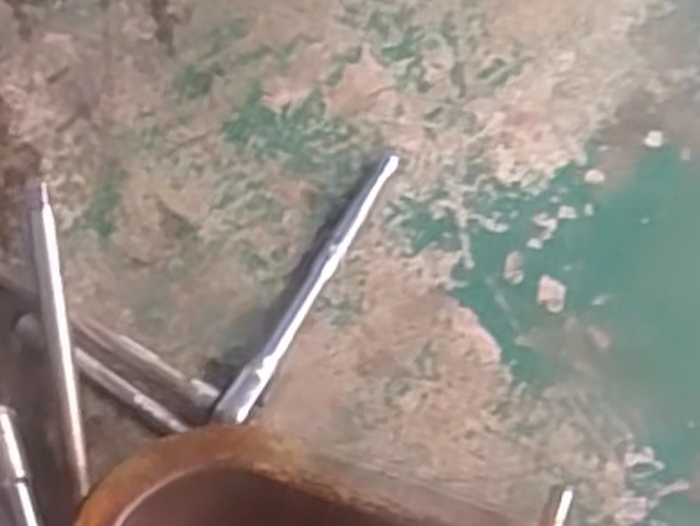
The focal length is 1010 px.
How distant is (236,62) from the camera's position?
0.63 metres

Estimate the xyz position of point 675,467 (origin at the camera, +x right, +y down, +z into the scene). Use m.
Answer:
(0.173, 0.109, 0.535)

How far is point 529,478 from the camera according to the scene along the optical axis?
531 millimetres

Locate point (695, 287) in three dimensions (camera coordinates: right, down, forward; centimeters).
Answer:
(19.6, 1.5, 58.2)

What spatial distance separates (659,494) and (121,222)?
0.33 meters

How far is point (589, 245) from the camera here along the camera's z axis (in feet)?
1.94

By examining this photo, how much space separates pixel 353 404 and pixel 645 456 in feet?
0.52

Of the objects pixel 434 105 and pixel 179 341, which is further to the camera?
pixel 434 105

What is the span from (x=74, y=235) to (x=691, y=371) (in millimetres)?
353

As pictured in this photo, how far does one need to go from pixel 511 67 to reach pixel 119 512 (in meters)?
0.38

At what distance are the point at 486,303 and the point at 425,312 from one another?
0.115ft

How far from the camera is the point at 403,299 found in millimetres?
575

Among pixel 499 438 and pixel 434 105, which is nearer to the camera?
pixel 499 438

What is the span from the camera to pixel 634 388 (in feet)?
1.82

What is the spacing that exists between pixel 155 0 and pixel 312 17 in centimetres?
9.9

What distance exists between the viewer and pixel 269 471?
42.3 centimetres

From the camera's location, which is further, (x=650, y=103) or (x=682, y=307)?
(x=650, y=103)

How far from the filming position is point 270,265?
57.8 centimetres

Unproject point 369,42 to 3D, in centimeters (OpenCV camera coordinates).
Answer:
(1.2, -13.6, 64.4)

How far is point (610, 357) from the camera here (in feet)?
1.85

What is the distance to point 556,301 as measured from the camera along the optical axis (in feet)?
1.89
